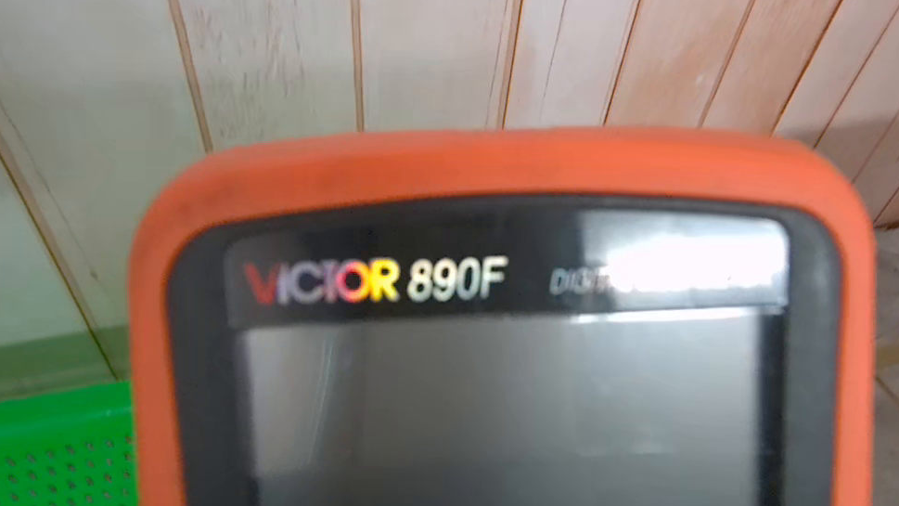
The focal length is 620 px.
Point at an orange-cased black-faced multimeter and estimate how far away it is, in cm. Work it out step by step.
Position in the image: (504, 362)
Edges: (138, 453), (870, 453)
Size in pixels = 870 − 138 = 732 px
Physical size ≈ 7.1 cm
Distance from the camera = focal length × physical size / size in pixels = 620 × 7.1 / 732 = 6.0 cm
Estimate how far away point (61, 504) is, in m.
0.278
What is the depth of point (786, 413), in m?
0.061
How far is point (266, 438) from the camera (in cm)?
5.8
